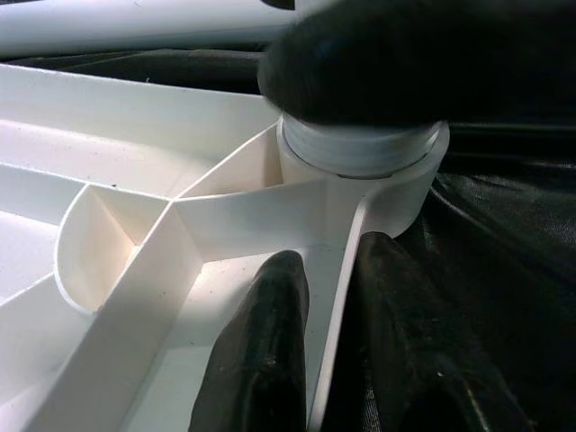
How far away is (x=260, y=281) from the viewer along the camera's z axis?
0.255 ft

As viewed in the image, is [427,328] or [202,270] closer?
[427,328]

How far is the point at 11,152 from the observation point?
19.4 centimetres

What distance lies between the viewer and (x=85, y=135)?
0.196m

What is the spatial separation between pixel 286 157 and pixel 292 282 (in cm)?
5.0

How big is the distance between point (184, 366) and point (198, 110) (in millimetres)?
103

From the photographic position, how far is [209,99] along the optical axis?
0.151 m

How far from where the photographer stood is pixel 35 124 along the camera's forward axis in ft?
0.658

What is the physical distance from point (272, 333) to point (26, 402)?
89 millimetres

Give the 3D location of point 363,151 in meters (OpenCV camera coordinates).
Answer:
(0.019, -0.018, 0.096)

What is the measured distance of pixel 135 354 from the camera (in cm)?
10.8

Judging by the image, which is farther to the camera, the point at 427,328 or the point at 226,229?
the point at 226,229

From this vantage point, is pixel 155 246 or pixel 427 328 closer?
pixel 427 328

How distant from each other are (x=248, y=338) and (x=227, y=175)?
7.6cm

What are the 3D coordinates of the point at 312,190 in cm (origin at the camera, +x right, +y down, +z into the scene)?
(0.7, -0.9, 11.2)

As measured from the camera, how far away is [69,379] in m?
0.084

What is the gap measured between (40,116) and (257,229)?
0.155m

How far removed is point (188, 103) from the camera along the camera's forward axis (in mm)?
157

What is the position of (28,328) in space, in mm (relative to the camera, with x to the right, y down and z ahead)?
(-77, 32, 108)

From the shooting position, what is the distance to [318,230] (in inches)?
4.98

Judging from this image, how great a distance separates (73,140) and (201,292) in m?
0.126
